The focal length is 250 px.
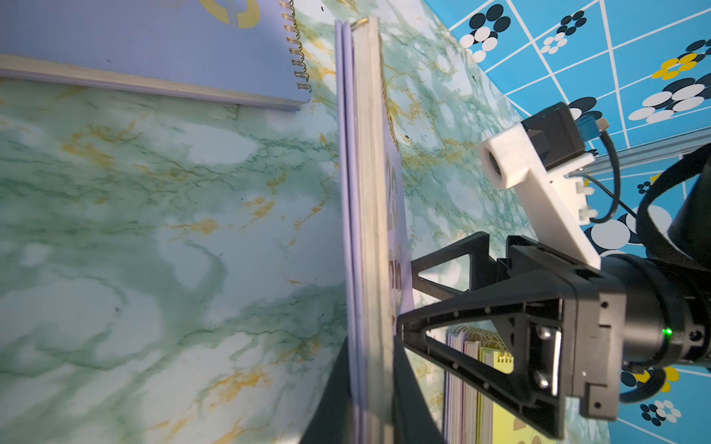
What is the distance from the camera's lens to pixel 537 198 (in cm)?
15.0

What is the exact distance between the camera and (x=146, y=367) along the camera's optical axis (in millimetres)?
117

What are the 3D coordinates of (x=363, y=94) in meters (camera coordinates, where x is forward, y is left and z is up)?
(0.071, 0.001, 0.031)

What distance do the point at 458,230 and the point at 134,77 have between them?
0.302 metres

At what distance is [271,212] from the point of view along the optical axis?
0.165m

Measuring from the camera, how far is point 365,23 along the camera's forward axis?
0.239 feet

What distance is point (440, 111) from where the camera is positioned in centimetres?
32.5

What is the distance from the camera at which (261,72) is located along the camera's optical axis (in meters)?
0.166

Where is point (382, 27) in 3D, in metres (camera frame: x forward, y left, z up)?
(0.275, -0.017, 0.188)

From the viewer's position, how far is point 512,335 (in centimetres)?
12.4

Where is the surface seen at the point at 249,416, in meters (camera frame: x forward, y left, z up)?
(0.140, 0.066, -0.110)

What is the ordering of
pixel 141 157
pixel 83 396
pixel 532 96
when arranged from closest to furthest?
pixel 83 396 < pixel 141 157 < pixel 532 96

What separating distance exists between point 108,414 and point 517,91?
27.27 inches

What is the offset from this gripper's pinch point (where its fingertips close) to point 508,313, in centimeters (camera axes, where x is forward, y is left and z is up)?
(2.2, -6.6, 0.4)

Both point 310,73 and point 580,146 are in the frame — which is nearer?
point 580,146

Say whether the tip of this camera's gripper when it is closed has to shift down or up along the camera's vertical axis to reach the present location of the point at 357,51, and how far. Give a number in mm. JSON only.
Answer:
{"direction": "up", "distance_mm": 93}

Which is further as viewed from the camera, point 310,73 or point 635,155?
point 635,155

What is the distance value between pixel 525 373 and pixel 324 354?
0.120 metres

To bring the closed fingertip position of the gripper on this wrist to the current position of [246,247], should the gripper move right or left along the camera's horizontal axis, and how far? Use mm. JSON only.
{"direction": "left", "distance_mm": 75}

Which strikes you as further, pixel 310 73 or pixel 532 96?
pixel 532 96

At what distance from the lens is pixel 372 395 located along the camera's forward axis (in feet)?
0.220

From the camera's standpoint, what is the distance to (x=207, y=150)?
14.8cm

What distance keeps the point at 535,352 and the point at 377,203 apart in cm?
10.7

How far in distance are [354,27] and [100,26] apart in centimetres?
14.2

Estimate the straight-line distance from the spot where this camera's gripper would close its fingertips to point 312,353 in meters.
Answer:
0.090

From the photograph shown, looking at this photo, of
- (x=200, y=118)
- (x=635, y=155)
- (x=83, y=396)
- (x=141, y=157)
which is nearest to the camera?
(x=83, y=396)

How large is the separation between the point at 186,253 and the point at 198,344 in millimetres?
45
